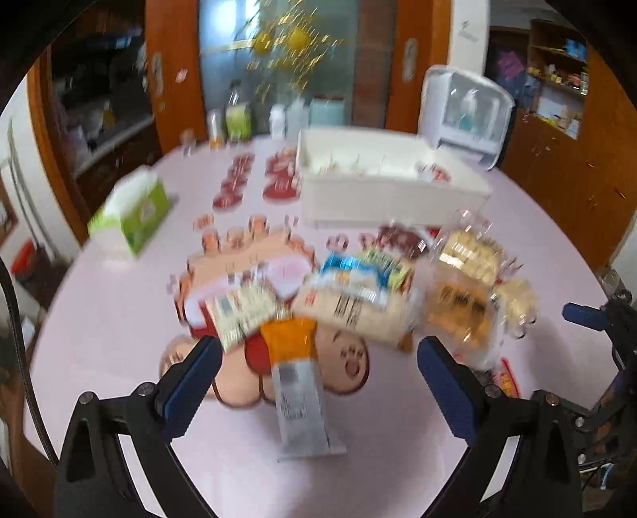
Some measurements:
Q1. what depth is point (232, 208) at
Options: 382mm | 744mm | 101mm | 196mm
A1. 382mm

Q2. what depth is point (384, 414) at
Options: 392mm | 179mm | 1880mm | 858mm
A2. 179mm

Q3. what depth is point (458, 233) at
Options: 549mm | 287mm
A3. 287mm

Q4. what depth is point (478, 376) at
Options: 99mm | 176mm | 56mm
A4. 176mm

Q5. what depth is point (141, 105) at
Options: 504mm | 2073mm | 808mm | 1294mm
A5. 1294mm

Q6. what depth is point (304, 73) at
Options: 564mm | 940mm
A6. 564mm

